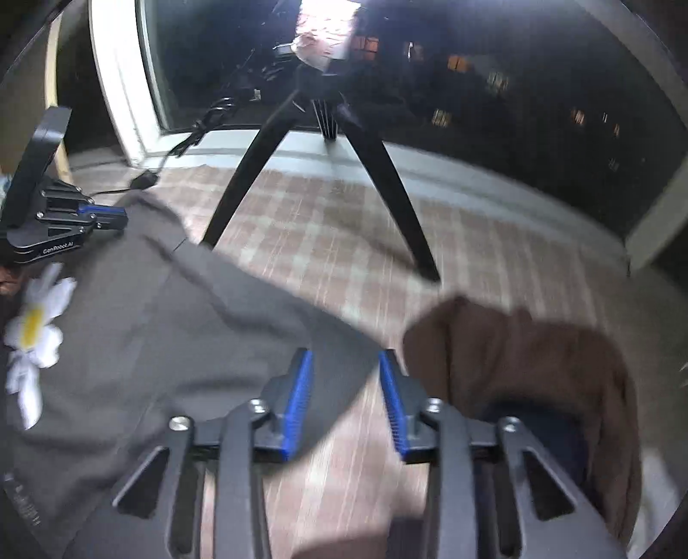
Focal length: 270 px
How far off is the dark grey garment near x=172, y=327 from whoever took this picture? (Unit: centimetres) A rough figure will do.
19
I need to know if the pink-and-cream plaid cloth near x=327, y=241 is closer than 40 cm to the camera. (yes/no)
Yes
How far would I have to move to get from point x=237, y=414 to point x=375, y=242 in a straight line? (Unit: centimetres) A rough figure will do.
21
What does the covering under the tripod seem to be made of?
Woven fabric
whats closer to the camera point x=333, y=229 or point x=237, y=414
point x=237, y=414
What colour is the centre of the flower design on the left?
The centre of the flower is yellow.
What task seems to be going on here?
Grippers seem to be handling or sorting clothes on a covered surface.
